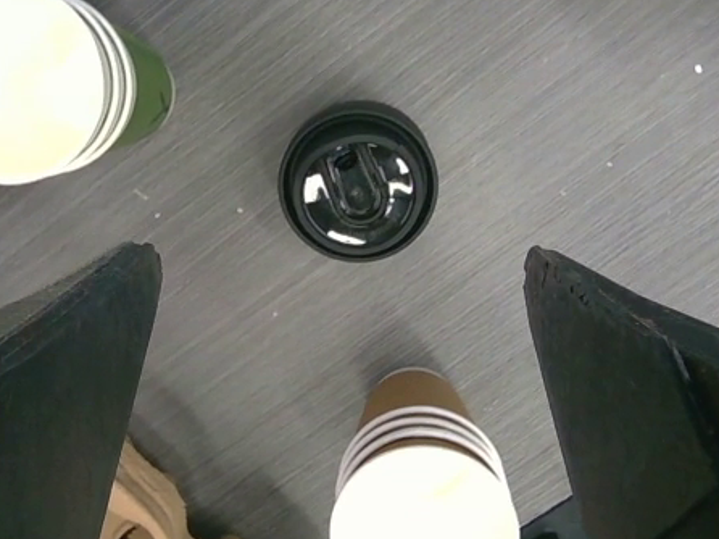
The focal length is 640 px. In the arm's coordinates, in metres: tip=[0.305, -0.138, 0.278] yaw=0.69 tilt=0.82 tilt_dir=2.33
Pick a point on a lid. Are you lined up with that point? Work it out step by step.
Lid: at (358, 181)
Where the gripper would land if it went straight down: (367, 190)
Gap right in the picture ≈ -0.005 m
Gap up in the picture ≈ 0.004 m
Picture right, in the arm's axes = (cos(yaw), sin(yaw)) = (cos(0.69), sin(0.69)) = (0.771, 0.637)
Picture up, in the arm's axes = (-sin(yaw), cos(yaw)) = (-0.637, 0.771)
Move = gap right × picture right + gap up × picture up = -0.005 × (0.771, 0.637) + 0.004 × (-0.637, 0.771) = (-0.006, 0.000) m
Goal = tip + move = (0.305, -0.138) + (-0.006, 0.000) = (0.299, -0.138) m
Length of the move = √((-0.006)² + 0.000²) = 0.006 m
Lined up (within 0.02 m)? 0.006 < 0.02, so yes
